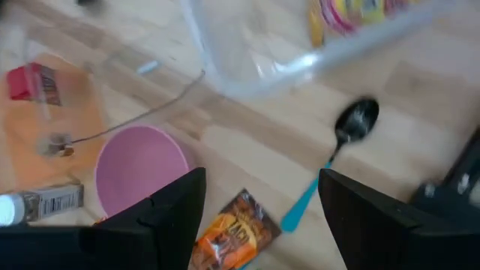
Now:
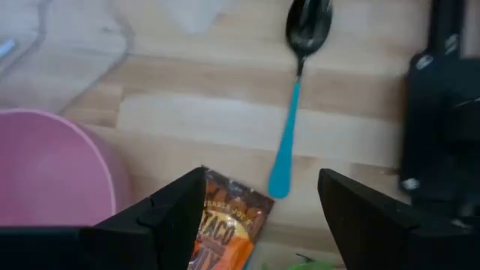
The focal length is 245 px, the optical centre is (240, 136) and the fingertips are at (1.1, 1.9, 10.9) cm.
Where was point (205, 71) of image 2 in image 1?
[270, 127]
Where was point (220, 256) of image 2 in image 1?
[235, 249]
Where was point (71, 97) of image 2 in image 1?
[179, 110]
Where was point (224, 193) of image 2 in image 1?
[251, 211]
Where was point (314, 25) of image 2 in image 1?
[358, 128]
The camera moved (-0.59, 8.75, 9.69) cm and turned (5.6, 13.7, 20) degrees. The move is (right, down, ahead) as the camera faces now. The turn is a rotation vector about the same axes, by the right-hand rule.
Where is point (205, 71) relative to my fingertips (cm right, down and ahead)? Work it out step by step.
Same point in image 1: (270, 127)
Lens distortion: small
Corrected for the turn = (270, 127) rotated by (-5.6, -13.7, -20) degrees = (212, 151)
Disparity in y = 151 - 71 = 80 px
Pixels from centre = 151 - 136 = 15 px
Depth = (focal length * move down - pixels from centre * move ahead) / disparity = (245 * 8.75 - 15 * 9.69) / 80 = (2143.75 - 145.35) / 80 = 1998.4 / 80 = 25.0 cm
Right of the camera = (x - centre x) * depth / focal length = (205 - 240) * 25.0 / 245 = -3.6 cm
Down from the camera = (y - centre y) * depth / focal length = (71 - 136) * 25.0 / 245 = -6.6 cm
Offset = (right, down, depth) - fingertips = (-3.6, -6.6, 25.0) - (1.1, 1.9, 10.9) = (-4.7, -8.5, 14.1) cm
If I closed now, would that point be between the fingertips? no
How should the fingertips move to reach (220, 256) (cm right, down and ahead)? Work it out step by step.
Same point in image 1: (235, 249)
Lens distortion: small
Corrected for the turn = (235, 249) rotated by (-5.6, -13.7, -20) degrees = (221, 286)
Disparity in y = 286 - 256 = 30 px
Pixels from centre = 286 - 136 = 150 px
Depth = (focal length * move down - pixels from centre * move ahead) / disparity = (245 * 8.75 - 150 * 9.69) / 30 = (2143.75 - 1453.5) / 30 = 690.25 / 30 = 23.0 cm
Right of the camera = (x - centre x) * depth / focal length = (220 - 240) * 23.0 / 245 = -1.9 cm
Down from the camera = (y - centre y) * depth / focal length = (256 - 136) * 23.0 / 245 = 11.3 cm
Offset = (right, down, depth) - fingertips = (-1.9, 11.3, 23.0) - (1.1, 1.9, 10.9) = (-3.0, 9.4, 12.1) cm
If I closed now, would that point be between the fingertips? no
